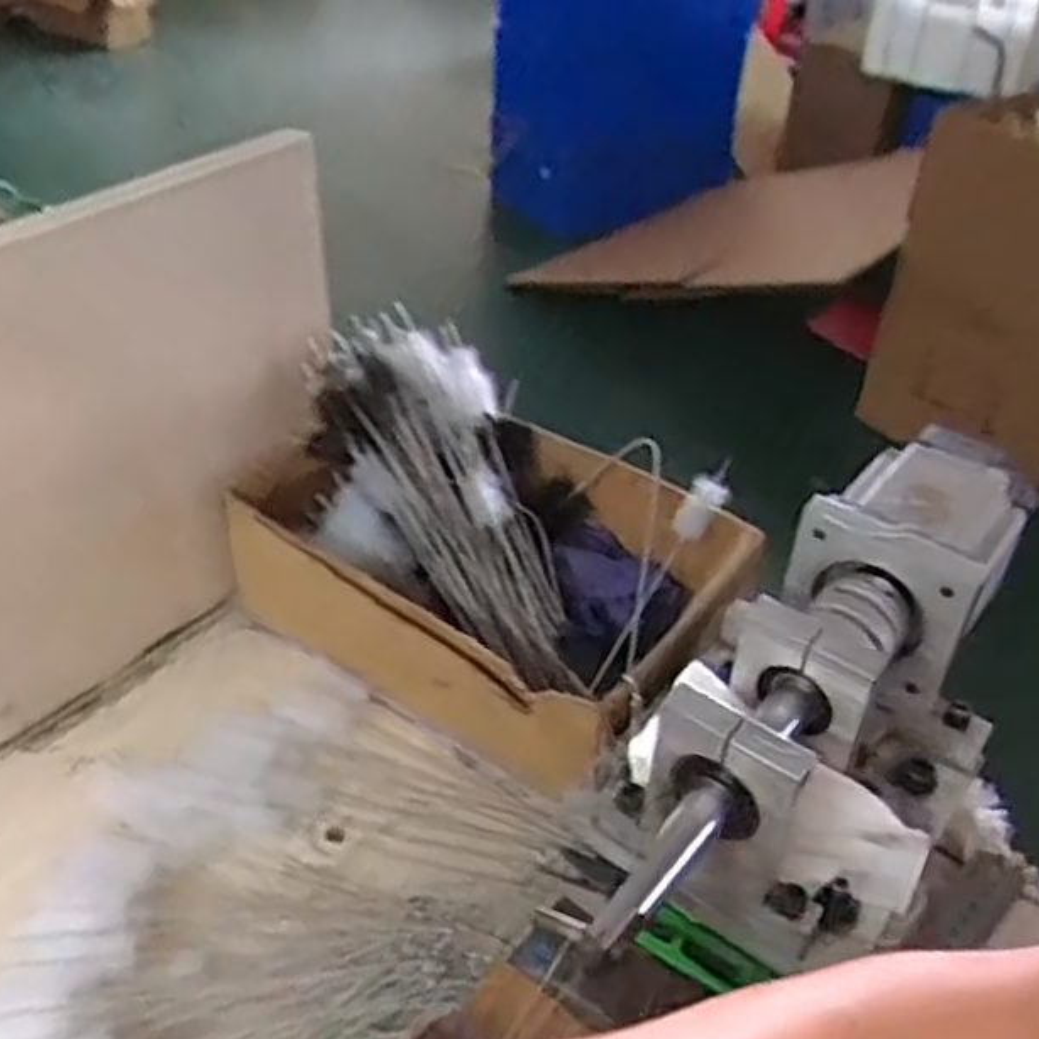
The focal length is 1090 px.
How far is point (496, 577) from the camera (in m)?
0.59
